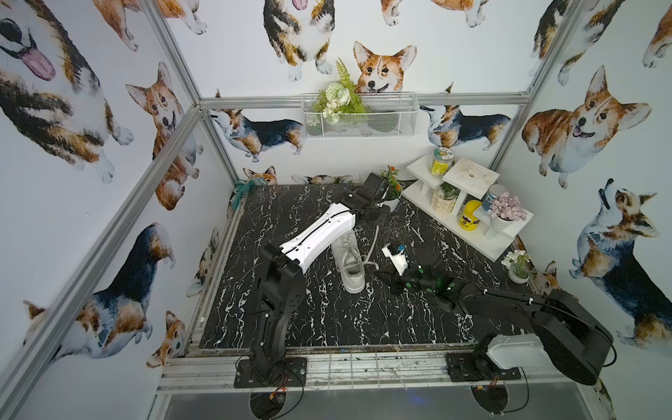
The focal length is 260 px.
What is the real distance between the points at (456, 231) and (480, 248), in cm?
10.8
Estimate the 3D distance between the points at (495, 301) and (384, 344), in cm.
39.7
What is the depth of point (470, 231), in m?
1.03
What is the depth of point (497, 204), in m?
0.82
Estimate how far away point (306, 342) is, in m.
0.81
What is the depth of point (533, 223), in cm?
91.6
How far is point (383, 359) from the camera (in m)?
0.78
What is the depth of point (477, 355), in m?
0.68
